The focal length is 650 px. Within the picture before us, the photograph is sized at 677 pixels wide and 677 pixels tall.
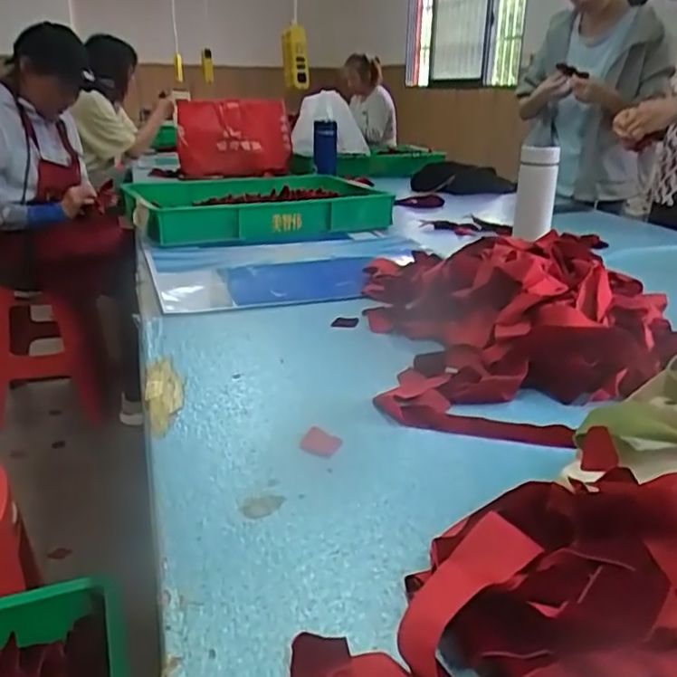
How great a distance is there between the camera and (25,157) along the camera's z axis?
1.859 meters

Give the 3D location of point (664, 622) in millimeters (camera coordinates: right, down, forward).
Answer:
(179, 156, 358)

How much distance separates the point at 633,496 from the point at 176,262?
98.3 centimetres

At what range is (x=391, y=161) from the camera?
2.282 meters

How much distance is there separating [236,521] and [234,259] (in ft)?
2.481

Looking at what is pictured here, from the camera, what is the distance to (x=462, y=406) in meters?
0.671

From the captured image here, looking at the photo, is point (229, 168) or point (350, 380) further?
point (229, 168)

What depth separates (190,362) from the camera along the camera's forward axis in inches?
29.81

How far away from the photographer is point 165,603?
40.5cm

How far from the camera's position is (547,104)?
5.944 feet

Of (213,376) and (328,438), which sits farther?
(213,376)

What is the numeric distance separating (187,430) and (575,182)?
1602 millimetres

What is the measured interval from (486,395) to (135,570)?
5.254ft

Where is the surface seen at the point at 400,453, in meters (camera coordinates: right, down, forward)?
(0.055, 0.103, 0.581)

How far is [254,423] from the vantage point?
0.638m

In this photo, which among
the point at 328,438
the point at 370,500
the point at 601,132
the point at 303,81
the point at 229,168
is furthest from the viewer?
the point at 229,168

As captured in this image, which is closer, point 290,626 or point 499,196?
point 290,626

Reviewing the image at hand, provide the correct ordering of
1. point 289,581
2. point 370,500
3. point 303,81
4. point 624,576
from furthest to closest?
point 303,81
point 370,500
point 289,581
point 624,576

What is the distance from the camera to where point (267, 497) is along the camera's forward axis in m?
0.516

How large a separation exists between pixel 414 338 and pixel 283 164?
1732 mm

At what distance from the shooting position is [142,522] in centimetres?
199.1

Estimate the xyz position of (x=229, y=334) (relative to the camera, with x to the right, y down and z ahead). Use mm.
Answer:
(-141, -5, 839)

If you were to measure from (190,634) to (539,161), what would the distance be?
3.005ft
